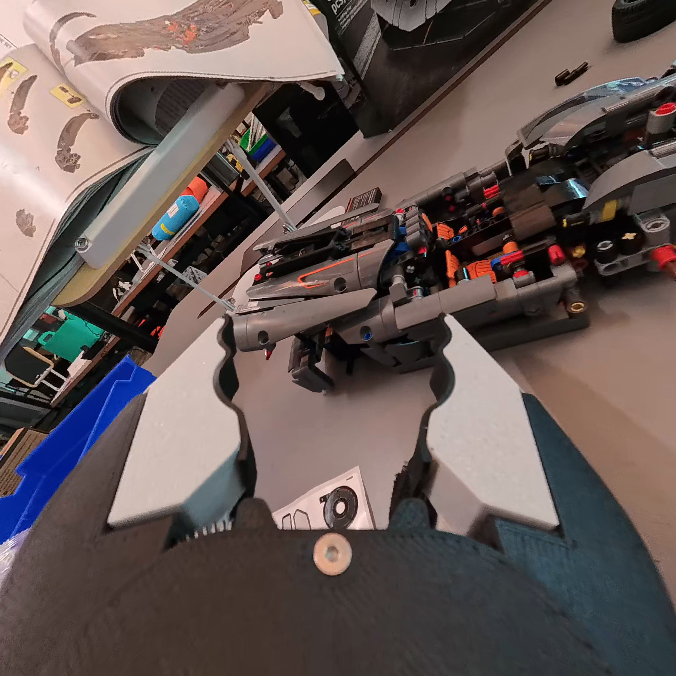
which is deeper point (661, 526) or point (168, 62)
Point (168, 62)
How far off is point (314, 186) from whoever took this picture?
53.9 cm
Quick one: depth of point (488, 128)?
29.1 cm
